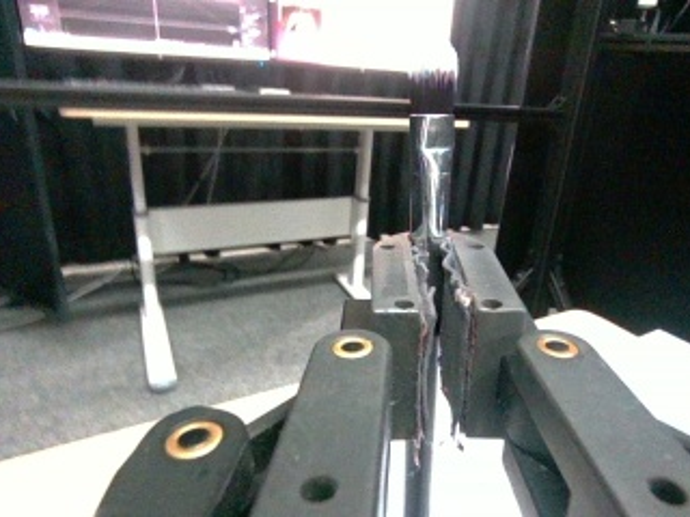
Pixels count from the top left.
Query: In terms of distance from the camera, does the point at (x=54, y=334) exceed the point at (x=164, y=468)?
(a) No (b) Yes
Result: b
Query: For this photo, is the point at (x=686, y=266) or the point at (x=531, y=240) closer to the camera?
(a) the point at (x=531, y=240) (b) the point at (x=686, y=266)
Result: b
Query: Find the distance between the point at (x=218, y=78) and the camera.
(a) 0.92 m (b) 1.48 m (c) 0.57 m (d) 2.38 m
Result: b
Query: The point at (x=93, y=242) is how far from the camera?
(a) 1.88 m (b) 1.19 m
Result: a
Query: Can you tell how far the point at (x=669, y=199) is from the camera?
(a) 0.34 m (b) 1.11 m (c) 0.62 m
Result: b
